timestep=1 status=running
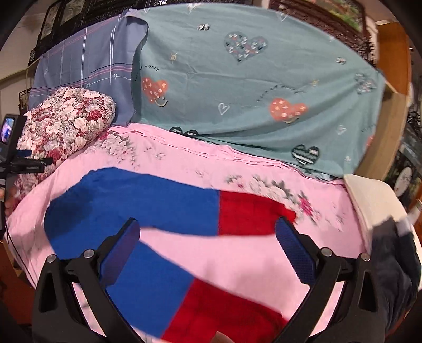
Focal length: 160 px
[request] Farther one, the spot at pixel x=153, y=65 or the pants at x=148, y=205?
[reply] The spot at pixel x=153, y=65
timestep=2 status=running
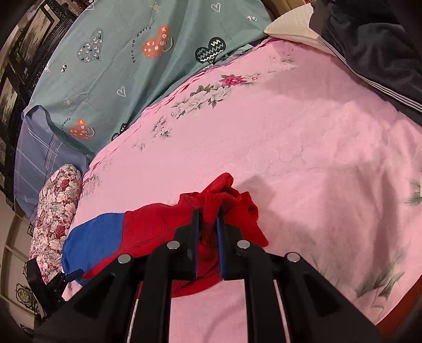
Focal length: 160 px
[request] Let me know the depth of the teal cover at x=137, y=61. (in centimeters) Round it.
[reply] 52 cm
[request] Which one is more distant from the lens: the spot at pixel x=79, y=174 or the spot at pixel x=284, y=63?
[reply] The spot at pixel x=79, y=174
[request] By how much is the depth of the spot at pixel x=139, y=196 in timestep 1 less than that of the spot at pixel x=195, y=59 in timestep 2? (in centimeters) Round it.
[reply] 17 cm
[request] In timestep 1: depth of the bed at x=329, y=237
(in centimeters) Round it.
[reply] 40 cm
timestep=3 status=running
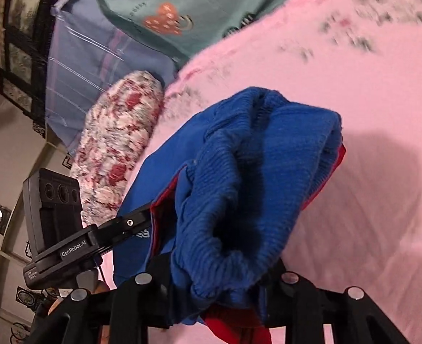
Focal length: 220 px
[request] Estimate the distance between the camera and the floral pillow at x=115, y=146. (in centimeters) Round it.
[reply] 69 cm
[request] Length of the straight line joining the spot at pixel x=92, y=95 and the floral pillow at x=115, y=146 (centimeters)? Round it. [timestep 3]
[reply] 64 cm
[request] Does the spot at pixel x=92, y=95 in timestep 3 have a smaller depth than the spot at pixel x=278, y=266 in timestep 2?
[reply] Nope
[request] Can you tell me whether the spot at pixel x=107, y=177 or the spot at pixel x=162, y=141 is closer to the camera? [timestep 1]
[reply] The spot at pixel x=107, y=177
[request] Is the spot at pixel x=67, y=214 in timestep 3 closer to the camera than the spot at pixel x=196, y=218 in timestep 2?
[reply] Nope
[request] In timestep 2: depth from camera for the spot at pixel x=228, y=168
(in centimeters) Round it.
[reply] 22 cm
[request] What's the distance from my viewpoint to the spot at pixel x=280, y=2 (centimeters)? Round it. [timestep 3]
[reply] 44 cm
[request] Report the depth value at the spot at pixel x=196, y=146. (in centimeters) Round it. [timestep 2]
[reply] 30 cm
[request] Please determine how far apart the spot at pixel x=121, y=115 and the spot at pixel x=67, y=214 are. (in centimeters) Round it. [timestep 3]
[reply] 62 cm
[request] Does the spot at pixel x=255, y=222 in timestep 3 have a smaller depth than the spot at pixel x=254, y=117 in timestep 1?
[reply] Yep
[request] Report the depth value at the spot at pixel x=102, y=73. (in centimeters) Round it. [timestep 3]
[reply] 89 cm
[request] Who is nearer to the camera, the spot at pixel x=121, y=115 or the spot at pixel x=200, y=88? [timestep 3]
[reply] The spot at pixel x=200, y=88
